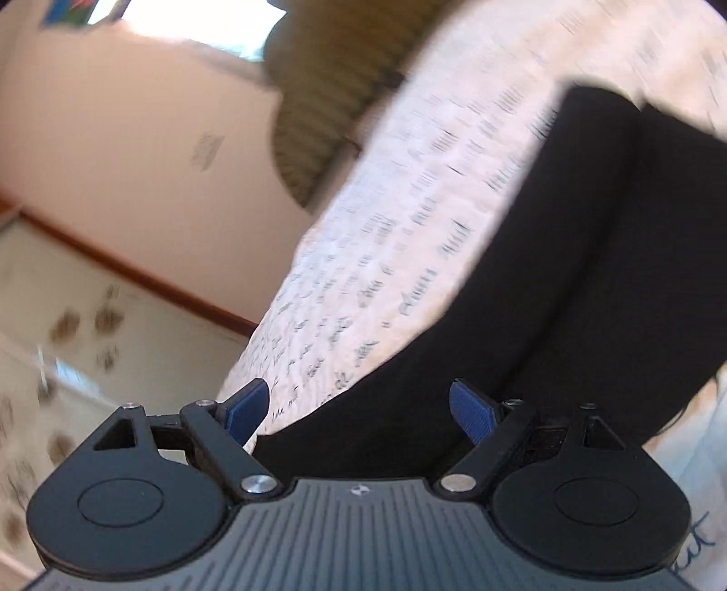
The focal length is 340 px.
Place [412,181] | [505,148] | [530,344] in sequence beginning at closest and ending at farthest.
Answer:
[530,344] → [505,148] → [412,181]

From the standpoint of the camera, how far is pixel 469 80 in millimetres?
372

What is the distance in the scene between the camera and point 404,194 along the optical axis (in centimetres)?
40.0

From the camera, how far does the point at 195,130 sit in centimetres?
123.4

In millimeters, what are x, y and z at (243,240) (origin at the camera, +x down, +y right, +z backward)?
(-312, -567, -1548)

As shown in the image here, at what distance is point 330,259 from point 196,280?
1.344 m

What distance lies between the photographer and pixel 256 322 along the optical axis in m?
1.829

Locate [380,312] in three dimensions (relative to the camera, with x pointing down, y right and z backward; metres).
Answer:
(0.007, 0.019, -0.327)

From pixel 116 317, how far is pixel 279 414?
1.357m

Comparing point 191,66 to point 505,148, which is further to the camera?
point 191,66

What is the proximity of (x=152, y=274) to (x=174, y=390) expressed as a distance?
2.272ft

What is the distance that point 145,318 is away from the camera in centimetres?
143.9

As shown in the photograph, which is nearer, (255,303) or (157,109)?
(157,109)

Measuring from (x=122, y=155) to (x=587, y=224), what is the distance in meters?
1.791

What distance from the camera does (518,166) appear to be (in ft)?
0.743

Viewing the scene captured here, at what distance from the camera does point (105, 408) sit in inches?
37.76

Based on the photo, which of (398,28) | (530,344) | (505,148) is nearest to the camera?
(530,344)

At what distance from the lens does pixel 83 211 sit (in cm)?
130.1

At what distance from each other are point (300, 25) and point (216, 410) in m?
1.473

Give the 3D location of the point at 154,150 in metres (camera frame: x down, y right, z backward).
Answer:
(-0.717, -0.958, -1.242)

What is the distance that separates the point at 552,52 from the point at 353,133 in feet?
3.731

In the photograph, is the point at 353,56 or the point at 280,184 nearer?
the point at 353,56

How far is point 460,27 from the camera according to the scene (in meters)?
0.511
